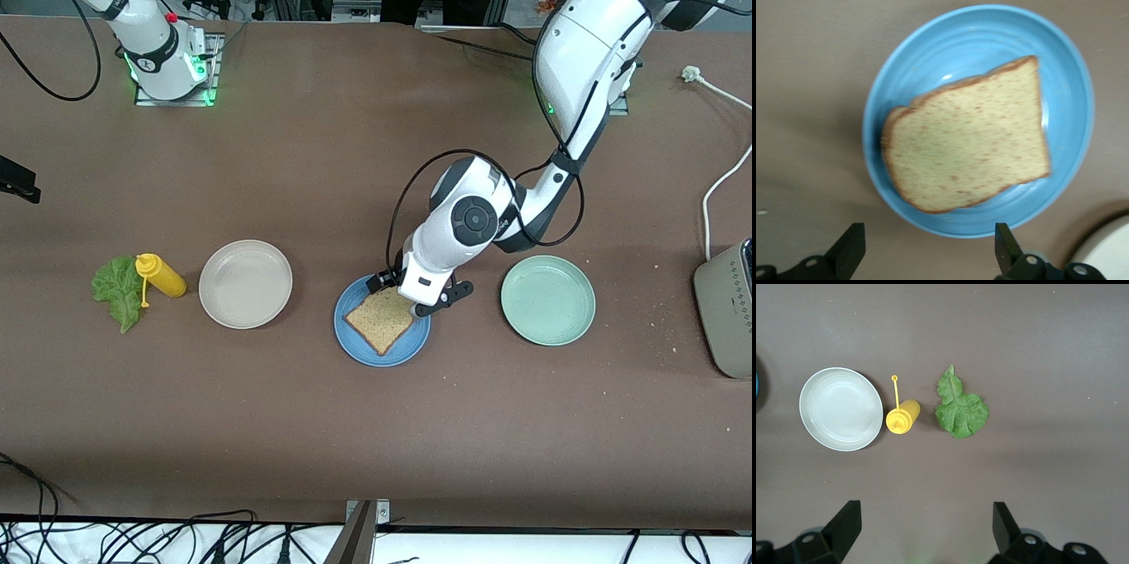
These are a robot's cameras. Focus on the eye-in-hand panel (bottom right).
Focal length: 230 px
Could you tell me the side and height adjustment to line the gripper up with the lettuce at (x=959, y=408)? Right 5.1 cm, up 5.7 cm
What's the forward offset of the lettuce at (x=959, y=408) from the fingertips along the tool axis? 37.3 cm
